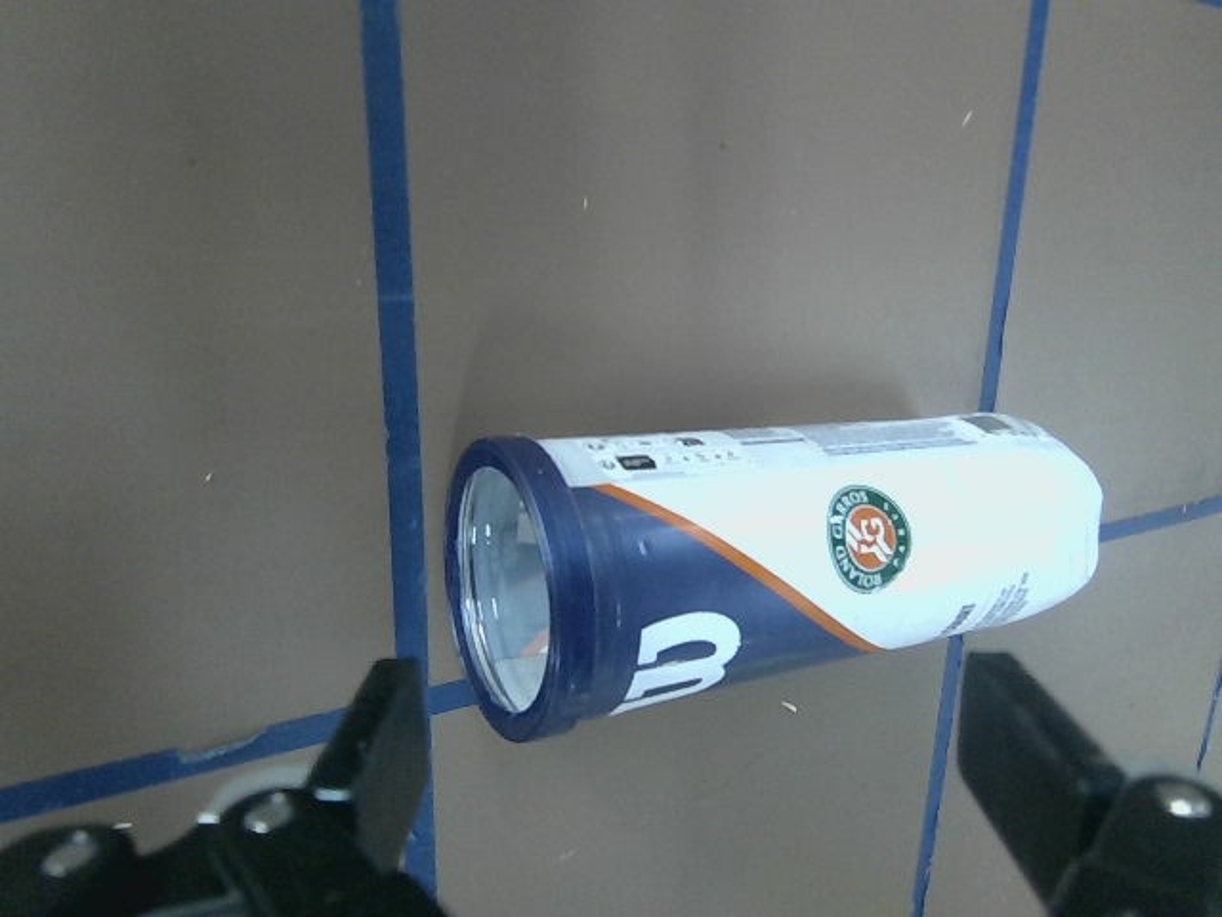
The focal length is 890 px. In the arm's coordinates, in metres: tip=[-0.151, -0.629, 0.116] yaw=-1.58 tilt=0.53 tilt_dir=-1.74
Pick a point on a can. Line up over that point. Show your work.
Can: at (631, 572)
Going straight down, the gripper lands at: (570, 572)
Gap right in the image ≈ 0.015 m
Gap up in the image ≈ -0.003 m
Image right, in the arm's axes = (cos(yaw), sin(yaw)) = (cos(-1.58), sin(-1.58)) = (-0.009, -1.000)
Image up, in the arm's axes = (-sin(yaw), cos(yaw)) = (1.000, -0.009)
Move = gap right × image right + gap up × image up = 0.015 × (-0.009, -1.000) + (-0.003) × (1.000, -0.009) = (-0.003, -0.015) m
Goal = tip + move = (-0.151, -0.629) + (-0.003, -0.015) = (-0.154, -0.644) m
Length of the move = √((-0.003)² + (-0.015)²) = 0.015 m
Lined up already (within 0.02 m)? 0.015 < 0.02, so yes
